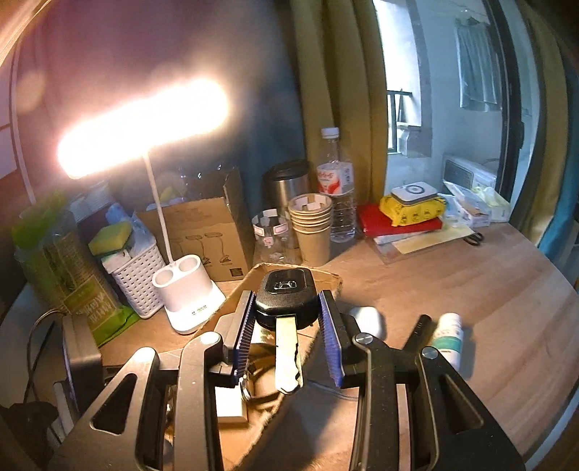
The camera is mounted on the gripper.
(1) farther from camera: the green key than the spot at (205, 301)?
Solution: I can't find the green key in this picture.
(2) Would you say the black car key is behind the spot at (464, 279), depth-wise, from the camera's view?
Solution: no
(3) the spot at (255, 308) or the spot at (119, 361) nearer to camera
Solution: Comparing the spot at (255, 308) and the spot at (119, 361), the smaller distance from the camera belongs to the spot at (255, 308).
